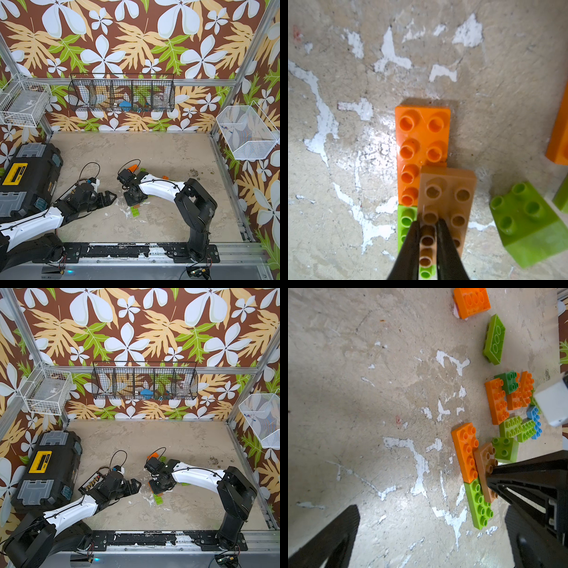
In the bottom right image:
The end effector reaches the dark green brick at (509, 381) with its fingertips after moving 119 mm to the right, 34 mm up and 190 mm forward.
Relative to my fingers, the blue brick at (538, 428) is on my right.
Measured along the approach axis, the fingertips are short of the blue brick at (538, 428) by 249 mm.
